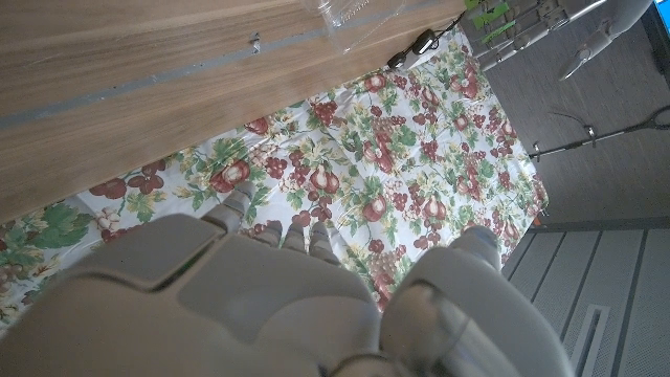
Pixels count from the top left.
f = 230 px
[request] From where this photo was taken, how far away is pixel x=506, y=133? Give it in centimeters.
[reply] Looks like 103.4 centimeters.
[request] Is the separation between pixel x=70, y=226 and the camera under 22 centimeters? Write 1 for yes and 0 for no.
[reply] 0
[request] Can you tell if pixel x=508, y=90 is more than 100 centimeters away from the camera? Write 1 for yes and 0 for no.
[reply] 1
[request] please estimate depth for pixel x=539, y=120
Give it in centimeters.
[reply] 163.9 centimeters, roughly.
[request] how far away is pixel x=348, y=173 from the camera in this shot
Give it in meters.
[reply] Looks like 0.707 meters.
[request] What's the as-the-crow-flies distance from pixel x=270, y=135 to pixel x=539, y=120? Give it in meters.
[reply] approx 1.928 meters
